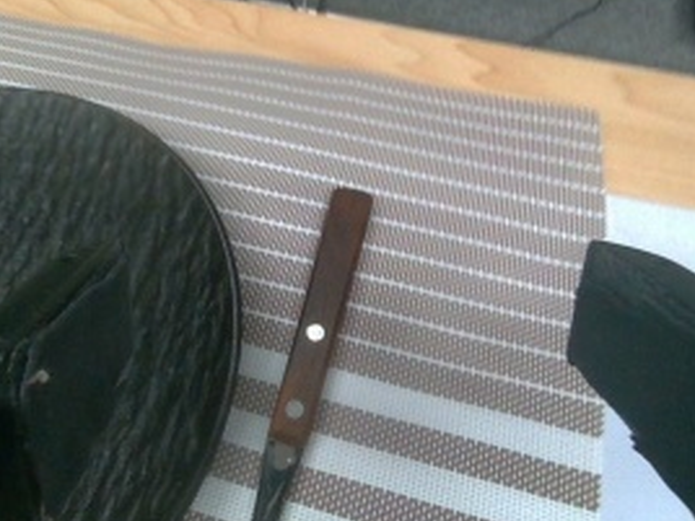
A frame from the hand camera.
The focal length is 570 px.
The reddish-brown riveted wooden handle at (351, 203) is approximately 0.015 m in width.
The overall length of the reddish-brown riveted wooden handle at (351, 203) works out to 0.096 m.
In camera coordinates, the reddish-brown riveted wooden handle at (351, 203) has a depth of 0.219 m.
